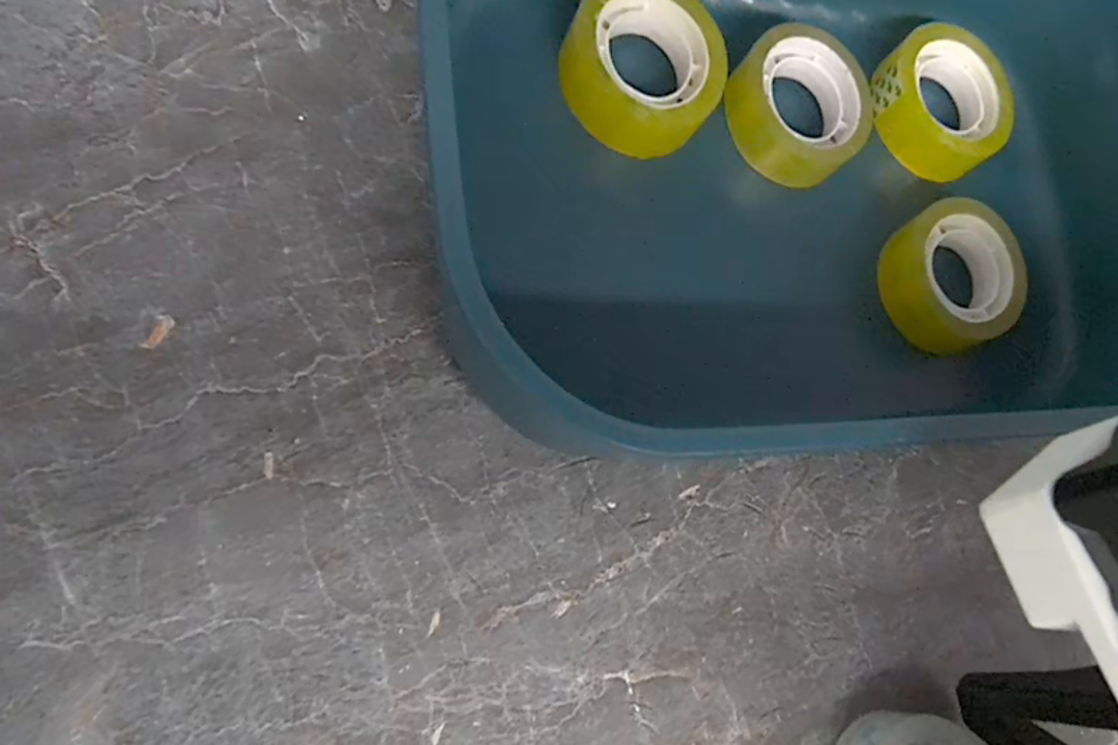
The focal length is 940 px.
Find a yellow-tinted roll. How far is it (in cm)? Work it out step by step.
Position in the image: (939, 150)
Edge pixels: (896, 50), (988, 156)
Span in pixels = sqrt((988 - 896)^2 + (156 - 50)^2) = 140 px
Real span ≈ 4.7 cm
Depth = focal length * real span / span in pixels = 940 * 4.7 / 140 = 31.6 cm
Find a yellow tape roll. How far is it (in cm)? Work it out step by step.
Position in the image: (790, 51)
Edge pixels: (751, 49), (843, 162)
Span in pixels = sqrt((843 - 751)^2 + (162 - 49)^2) = 146 px
Real span ≈ 4.4 cm
Depth = focal length * real span / span in pixels = 940 * 4.4 / 146 = 28.3 cm
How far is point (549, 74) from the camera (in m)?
0.28
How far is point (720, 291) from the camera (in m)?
0.29
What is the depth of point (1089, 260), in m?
0.34
